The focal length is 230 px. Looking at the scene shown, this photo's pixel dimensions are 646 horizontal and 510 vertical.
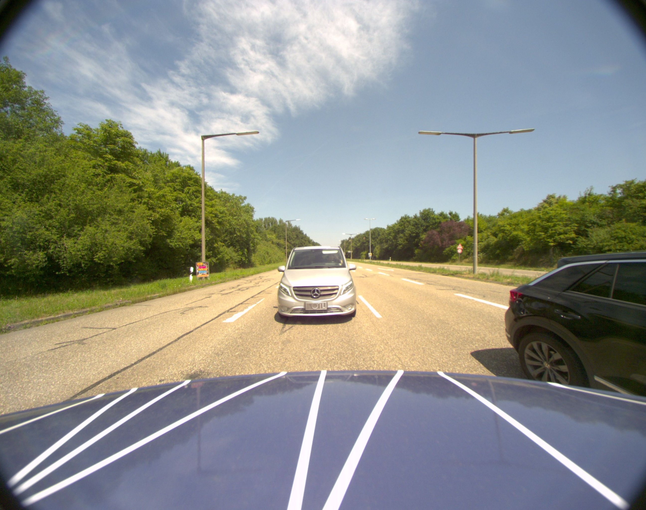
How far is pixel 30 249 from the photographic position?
901 cm

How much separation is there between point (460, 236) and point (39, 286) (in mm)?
51917

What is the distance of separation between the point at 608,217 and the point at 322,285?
3276 cm

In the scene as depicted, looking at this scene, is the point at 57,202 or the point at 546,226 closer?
the point at 57,202

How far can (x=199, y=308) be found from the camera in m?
7.72

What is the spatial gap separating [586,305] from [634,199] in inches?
1308

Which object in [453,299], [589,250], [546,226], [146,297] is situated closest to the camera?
[453,299]

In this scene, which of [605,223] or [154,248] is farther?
[605,223]

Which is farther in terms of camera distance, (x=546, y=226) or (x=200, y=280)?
(x=546, y=226)

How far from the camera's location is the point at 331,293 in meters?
4.90

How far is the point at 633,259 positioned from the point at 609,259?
1.34 m

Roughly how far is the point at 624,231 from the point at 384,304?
26.9 metres

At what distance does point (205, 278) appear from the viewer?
13.5 metres

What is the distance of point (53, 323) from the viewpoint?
5.78 m

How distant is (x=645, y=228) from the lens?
59.8ft

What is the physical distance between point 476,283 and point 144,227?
17.9 m

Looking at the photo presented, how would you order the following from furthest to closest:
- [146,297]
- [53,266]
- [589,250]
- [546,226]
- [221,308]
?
[546,226] > [589,250] > [53,266] > [146,297] > [221,308]

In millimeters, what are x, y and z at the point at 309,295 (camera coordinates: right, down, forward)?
(-324, 819, 4903)

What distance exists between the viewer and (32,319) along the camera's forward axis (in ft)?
18.5

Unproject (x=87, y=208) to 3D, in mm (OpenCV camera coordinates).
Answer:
(-10280, -2153, 9866)

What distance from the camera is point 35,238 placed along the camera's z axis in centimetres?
873

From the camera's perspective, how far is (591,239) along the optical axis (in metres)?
21.0

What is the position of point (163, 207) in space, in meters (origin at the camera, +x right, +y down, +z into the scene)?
(-10.27, -3.16, 14.45)
